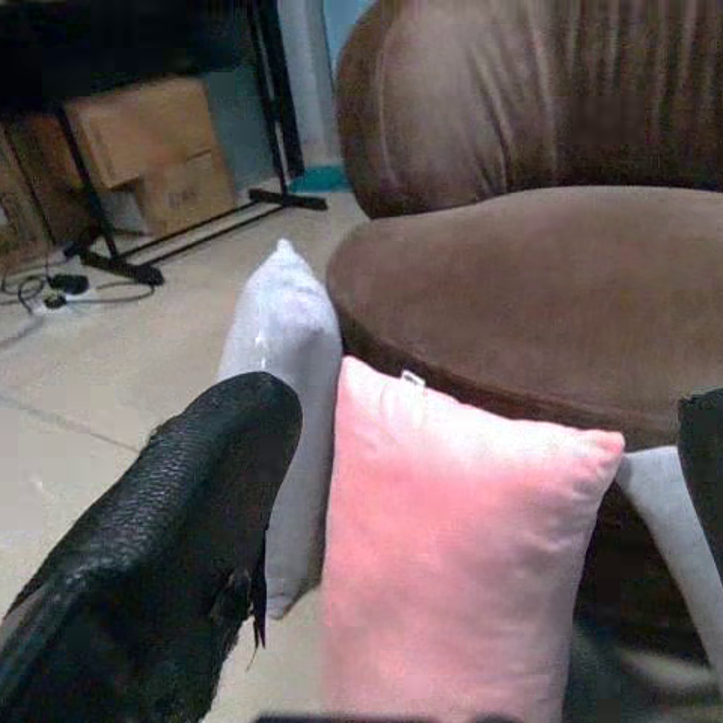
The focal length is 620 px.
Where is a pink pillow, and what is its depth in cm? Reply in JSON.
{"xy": [463, 511], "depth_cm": 48.7}
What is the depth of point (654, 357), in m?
0.508
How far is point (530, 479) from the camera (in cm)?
46.9
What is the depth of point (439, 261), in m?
0.665
